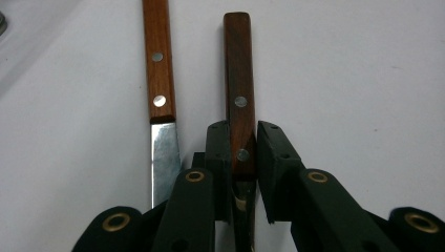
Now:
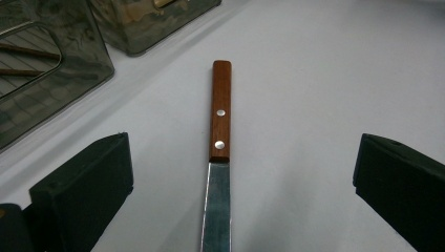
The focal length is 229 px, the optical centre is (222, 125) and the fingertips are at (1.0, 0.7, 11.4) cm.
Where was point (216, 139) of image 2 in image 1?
[154, 95]
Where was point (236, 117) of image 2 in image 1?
[180, 58]
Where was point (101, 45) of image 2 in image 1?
out of view
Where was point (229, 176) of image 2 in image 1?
[177, 138]
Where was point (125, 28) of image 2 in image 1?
out of view
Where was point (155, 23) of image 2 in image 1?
out of view
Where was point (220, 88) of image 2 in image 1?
[154, 23]
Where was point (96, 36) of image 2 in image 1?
out of view
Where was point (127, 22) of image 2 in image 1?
out of view
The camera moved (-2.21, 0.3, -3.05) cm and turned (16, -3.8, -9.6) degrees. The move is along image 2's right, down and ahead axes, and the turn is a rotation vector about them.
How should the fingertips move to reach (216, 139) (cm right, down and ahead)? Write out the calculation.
Same point in image 1: (154, 95)
Lens distortion: small
With the camera's turn undone = (154, 95) rotated by (-16, 3.8, 9.6) degrees = (171, 150)
Shift in x = 171 - 216 = -45 px
Pixels from centre = 171 - 222 = -51 px
Depth = (focal length · move right - pixels from centre · move ahead) / shift = (229 · (-2.21) - (-51) · (-3.05)) / (-45) = (-506.09 - 155.55) / (-45) = -661.64 / (-45) = 14.7 cm
Right of the camera = (x - centre x) · depth / focal length = (216 - 222) · 14.7 / 229 = -0.4 cm
Down from the camera = (y - centre y) · depth / focal length = (139 - 125) · 14.7 / 229 = 0.9 cm
From the fingertips = (right, down, depth) - fingertips = (-0.4, 0.9, 14.7) - (1.0, 0.7, 11.4) = (-1.4, 0.2, 3.3) cm
If I closed now, would that point be between the fingertips? no
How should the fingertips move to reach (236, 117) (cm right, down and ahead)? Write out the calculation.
Same point in image 1: (180, 58)
Lens distortion: small
With the camera's turn undone = (180, 58) rotated by (-16, 3.8, 9.6) degrees = (203, 119)
Shift in x = 203 - 236 = -33 px
Pixels from centre = 203 - 222 = -19 px
Depth = (focal length · move right - pixels from centre · move ahead) / shift = (229 · (-2.21) - (-19) · (-3.05)) / (-33) = (-506.09 - 57.95) / (-33) = -564.04 / (-33) = 17.1 cm
Right of the camera = (x - centre x) · depth / focal length = (236 - 222) · 17.1 / 229 = 1.0 cm
Down from the camera = (y - centre y) · depth / focal length = (117 - 125) · 17.1 / 229 = -0.6 cm
From the fingertips = (right, down, depth) - fingertips = (1.0, -0.6, 17.1) - (1.0, 0.7, 11.4) = (0.0, -1.3, 5.7) cm
If I closed now, would that point be between the fingertips? no
